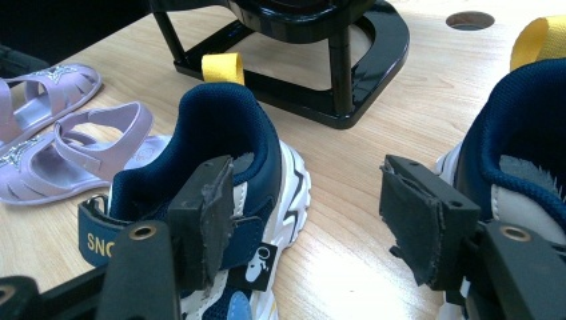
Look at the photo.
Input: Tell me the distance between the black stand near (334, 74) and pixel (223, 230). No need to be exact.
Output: Estimated: 0.18 m.
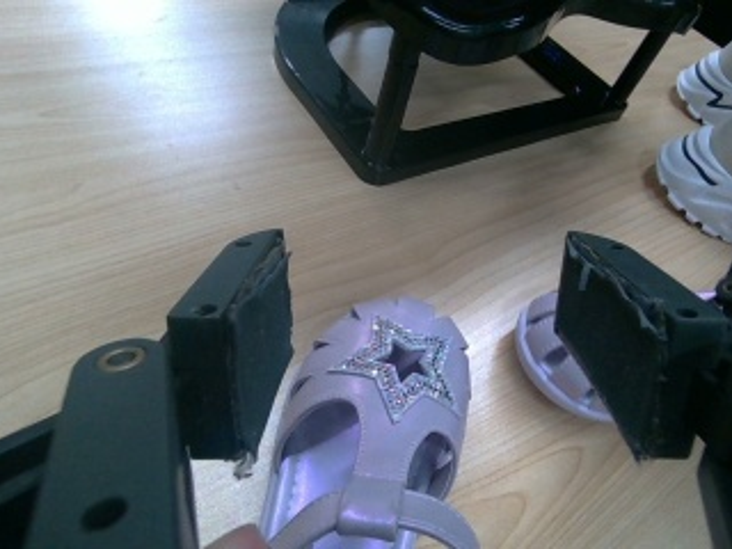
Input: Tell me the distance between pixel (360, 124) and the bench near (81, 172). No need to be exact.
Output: Estimated: 0.16 m.
